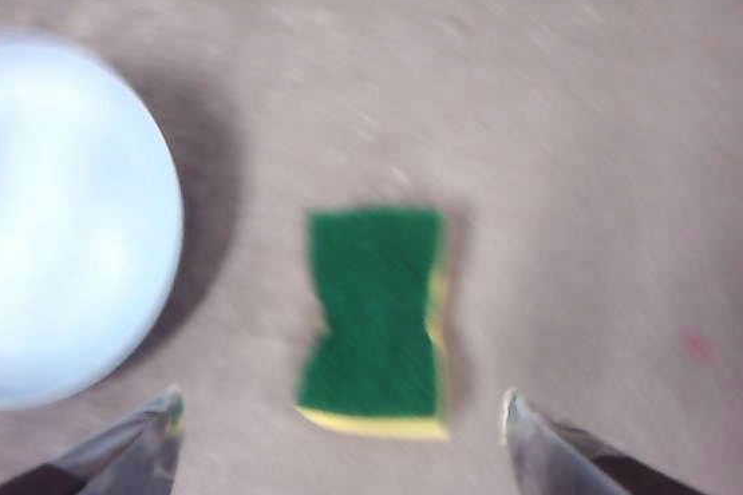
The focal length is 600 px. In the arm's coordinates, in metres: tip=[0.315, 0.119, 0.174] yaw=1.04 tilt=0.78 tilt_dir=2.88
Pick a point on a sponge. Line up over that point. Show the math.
Sponge: at (372, 372)
Where the gripper would land: (428, 471)
Error right in the image ≈ -0.019 m
Error up in the image ≈ 0.038 m
Image right, in the arm's axes = (cos(yaw), sin(yaw)) = (cos(1.04), sin(1.04)) = (0.506, 0.862)
Image up, in the arm's axes = (-sin(yaw), cos(yaw)) = (-0.862, 0.506)
Move = error right × image right + error up × image up = -0.019 × (0.506, 0.862) + 0.038 × (-0.862, 0.506) = (-0.042, 0.003) m
New position = tip + move = (0.315, 0.119) + (-0.042, 0.003) = (0.273, 0.122) m
Distance to move = √((-0.042)² + 0.003²) = 0.042 m
Lined up before the move (within 0.02 m)? 0.042 ≥ 0.02, so no
